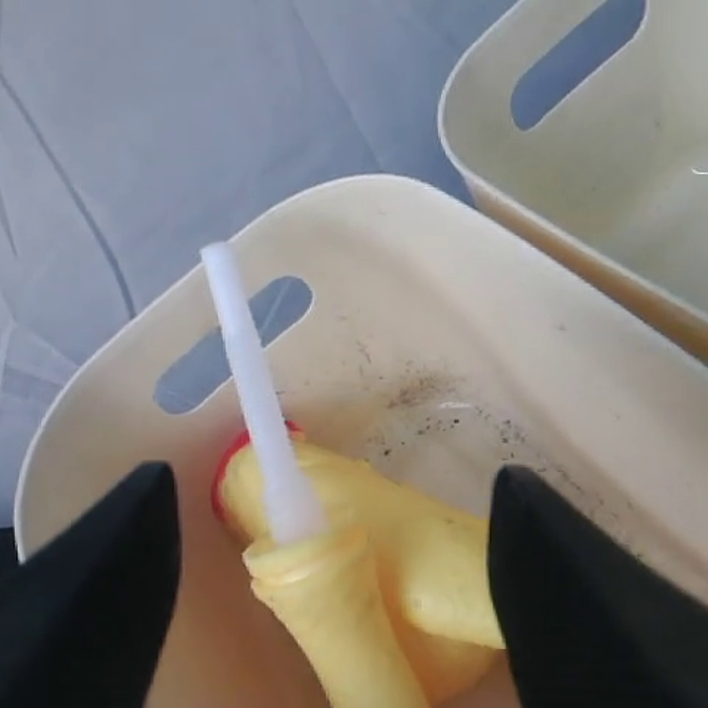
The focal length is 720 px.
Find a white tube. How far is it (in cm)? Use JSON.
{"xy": [292, 505], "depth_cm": 21.9}
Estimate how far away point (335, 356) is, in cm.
32.7
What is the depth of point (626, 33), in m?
0.330
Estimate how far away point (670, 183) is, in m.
0.371
